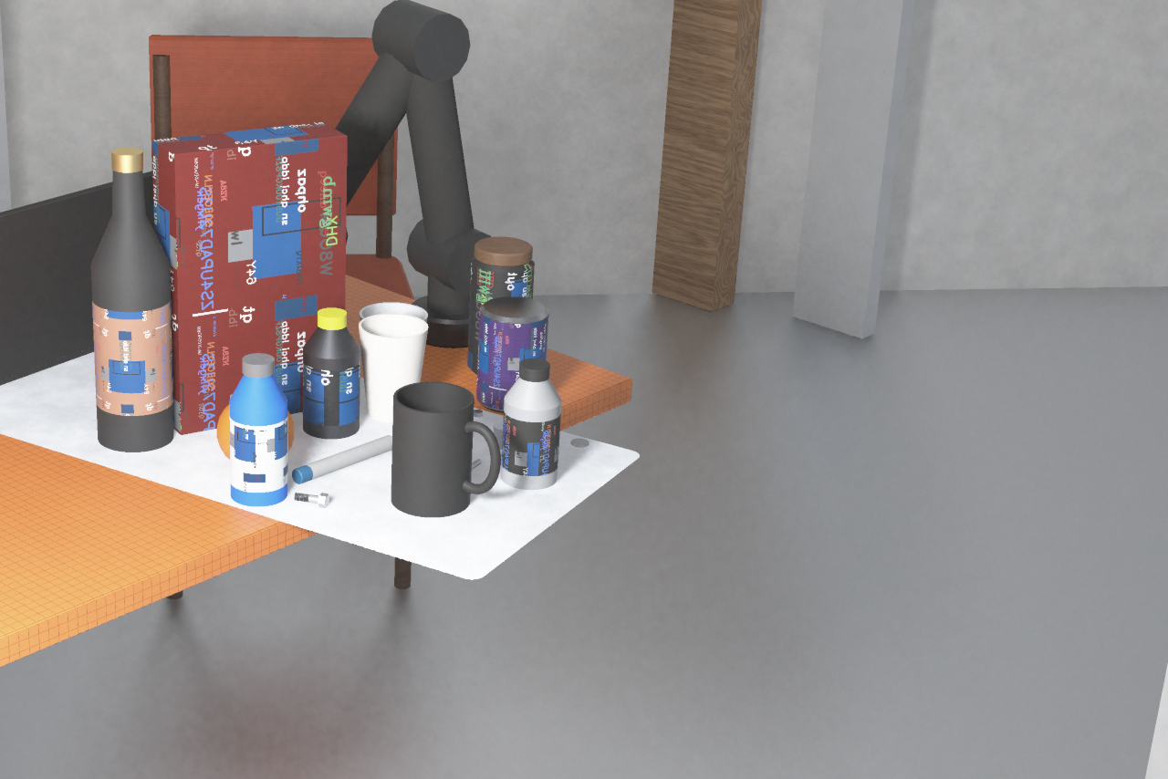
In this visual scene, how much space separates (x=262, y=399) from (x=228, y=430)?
9.7 cm

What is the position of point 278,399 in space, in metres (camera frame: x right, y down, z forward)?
(-0.287, 0.010, 1.855)

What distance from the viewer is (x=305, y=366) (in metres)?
2.018

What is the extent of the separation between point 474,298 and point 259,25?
235.5cm

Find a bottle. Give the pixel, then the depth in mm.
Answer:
(131, 320), 1923 mm

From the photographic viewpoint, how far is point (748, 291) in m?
4.838

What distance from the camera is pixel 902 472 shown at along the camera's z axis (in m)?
3.904

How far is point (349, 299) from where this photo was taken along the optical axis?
7.943ft

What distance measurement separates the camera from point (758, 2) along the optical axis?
4.461m

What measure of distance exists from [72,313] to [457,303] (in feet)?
1.423

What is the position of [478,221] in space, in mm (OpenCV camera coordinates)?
(-247, -395, 4628)

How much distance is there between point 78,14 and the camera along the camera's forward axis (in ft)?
13.987

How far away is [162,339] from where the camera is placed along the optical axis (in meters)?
1.951

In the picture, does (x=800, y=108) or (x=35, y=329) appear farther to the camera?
(x=800, y=108)

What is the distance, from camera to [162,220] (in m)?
1.961

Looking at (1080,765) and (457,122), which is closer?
(457,122)

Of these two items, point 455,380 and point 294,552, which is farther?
point 294,552

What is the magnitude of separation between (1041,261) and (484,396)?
312.8cm
